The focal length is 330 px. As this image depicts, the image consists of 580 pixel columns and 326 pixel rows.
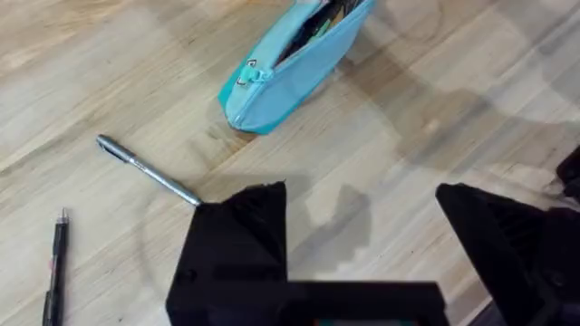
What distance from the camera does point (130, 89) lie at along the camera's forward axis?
396 millimetres

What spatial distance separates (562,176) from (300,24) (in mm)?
433

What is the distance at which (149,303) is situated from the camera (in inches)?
14.72

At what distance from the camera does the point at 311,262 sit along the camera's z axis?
407mm

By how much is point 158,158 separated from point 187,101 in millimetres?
77

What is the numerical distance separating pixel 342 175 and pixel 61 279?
344 millimetres

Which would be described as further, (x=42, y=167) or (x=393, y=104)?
(x=393, y=104)

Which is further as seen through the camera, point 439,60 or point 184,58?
point 439,60

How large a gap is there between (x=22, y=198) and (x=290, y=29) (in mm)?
346

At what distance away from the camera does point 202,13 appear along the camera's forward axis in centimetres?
42.0

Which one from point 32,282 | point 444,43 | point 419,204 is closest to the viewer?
point 32,282

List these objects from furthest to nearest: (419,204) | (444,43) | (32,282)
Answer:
(444,43) > (419,204) > (32,282)

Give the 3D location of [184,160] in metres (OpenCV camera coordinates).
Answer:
(-0.124, -0.007, 0.397)

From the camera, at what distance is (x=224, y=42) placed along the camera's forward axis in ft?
1.379

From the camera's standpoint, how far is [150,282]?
0.376 meters

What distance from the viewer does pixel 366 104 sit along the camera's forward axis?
1.448 ft

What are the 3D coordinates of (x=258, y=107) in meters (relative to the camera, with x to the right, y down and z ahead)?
(-0.030, -0.063, 0.351)

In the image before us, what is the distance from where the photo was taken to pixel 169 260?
382mm

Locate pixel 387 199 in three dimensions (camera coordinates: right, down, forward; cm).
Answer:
(13.1, 4.4, 43.2)

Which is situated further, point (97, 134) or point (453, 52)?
point (453, 52)

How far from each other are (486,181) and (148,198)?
1.456 feet

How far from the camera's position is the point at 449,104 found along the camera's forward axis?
0.461m

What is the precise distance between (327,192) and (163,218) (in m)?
0.201
